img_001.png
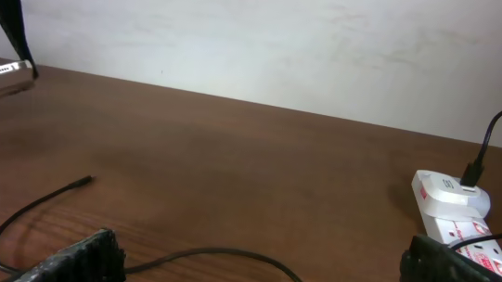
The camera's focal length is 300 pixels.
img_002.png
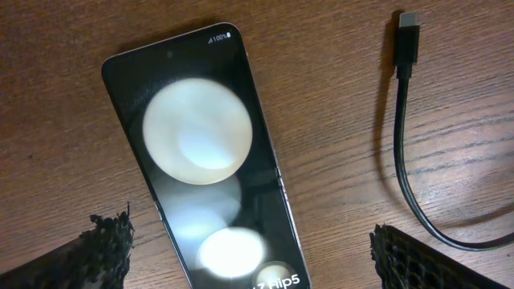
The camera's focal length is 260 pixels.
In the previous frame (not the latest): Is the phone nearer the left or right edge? left
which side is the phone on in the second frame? left
